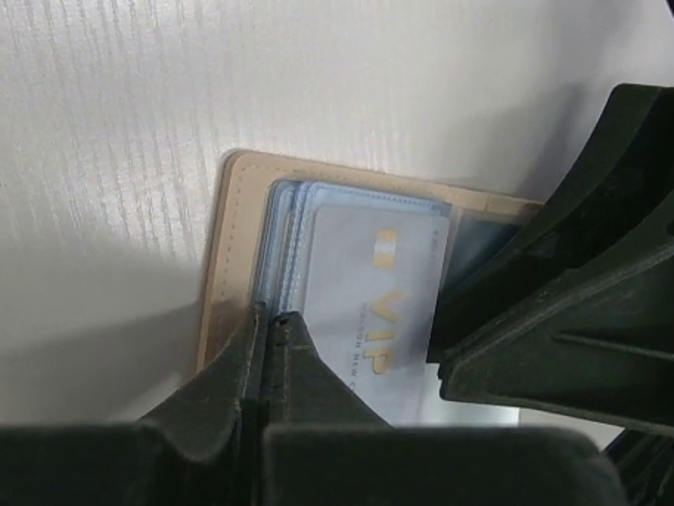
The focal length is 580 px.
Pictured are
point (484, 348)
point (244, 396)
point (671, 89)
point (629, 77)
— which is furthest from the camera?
point (629, 77)

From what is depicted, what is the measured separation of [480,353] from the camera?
166 millimetres

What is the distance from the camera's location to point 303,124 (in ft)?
0.49

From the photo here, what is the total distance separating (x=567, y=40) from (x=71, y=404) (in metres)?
0.21

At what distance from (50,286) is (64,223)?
14mm

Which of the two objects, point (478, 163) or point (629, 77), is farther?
point (629, 77)

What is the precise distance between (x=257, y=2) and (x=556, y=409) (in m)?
0.14

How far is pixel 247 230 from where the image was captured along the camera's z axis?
5.74 inches

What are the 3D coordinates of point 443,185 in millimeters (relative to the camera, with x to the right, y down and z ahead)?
(34, -22, 187)

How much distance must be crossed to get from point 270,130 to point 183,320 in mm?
52

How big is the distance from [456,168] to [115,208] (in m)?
0.12

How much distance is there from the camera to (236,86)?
0.443 ft

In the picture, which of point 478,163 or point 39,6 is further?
point 478,163

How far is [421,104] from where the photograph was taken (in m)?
0.18

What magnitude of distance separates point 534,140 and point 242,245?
0.435ft

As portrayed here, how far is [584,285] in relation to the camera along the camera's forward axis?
0.541 ft

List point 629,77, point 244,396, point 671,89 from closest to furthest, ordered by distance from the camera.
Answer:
1. point 244,396
2. point 671,89
3. point 629,77

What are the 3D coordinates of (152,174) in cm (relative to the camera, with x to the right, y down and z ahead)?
(-4.1, -1.7, 12.7)

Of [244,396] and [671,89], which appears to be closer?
[244,396]

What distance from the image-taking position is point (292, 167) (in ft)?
0.50

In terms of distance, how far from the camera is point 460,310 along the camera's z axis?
7.36 inches

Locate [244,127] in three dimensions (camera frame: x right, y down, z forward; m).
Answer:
(-0.023, -0.030, 0.139)

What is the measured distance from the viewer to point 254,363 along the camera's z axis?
0.341 feet
